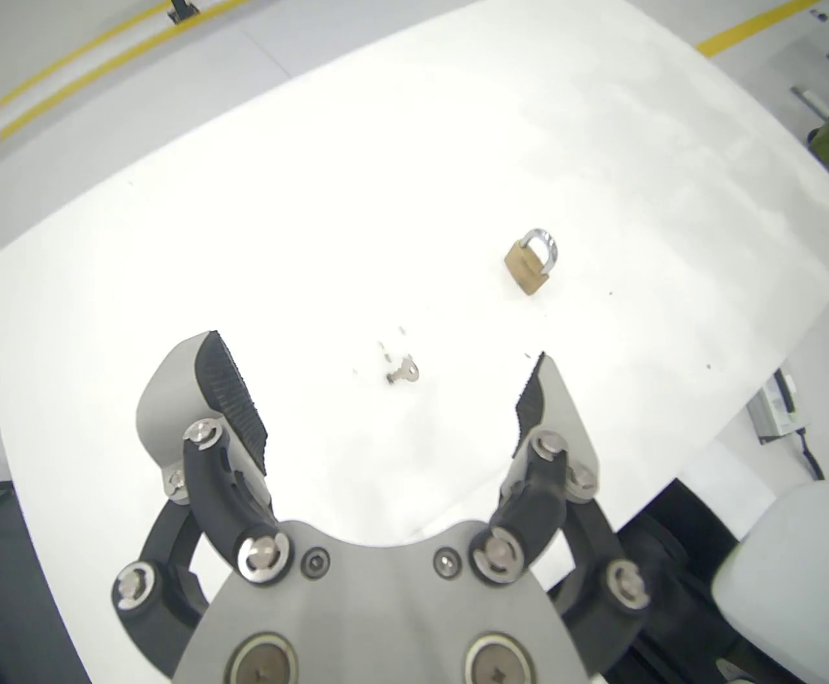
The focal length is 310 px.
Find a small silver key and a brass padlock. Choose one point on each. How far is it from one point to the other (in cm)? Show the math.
Small silver key: at (407, 371), depth ≈ 27.6 cm
Brass padlock: at (531, 274), depth ≈ 27.6 cm
Offset across the image ≈ 14.2 cm
Depth offset = 27.6 − 27.6 = 0.0 cm
Total distance = √(offset across the image² + depth offset²) = √(14.2² + 0.0²) = 14.2 cm
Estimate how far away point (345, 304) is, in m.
0.296
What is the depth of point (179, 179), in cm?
33.7
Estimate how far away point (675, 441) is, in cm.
26.1
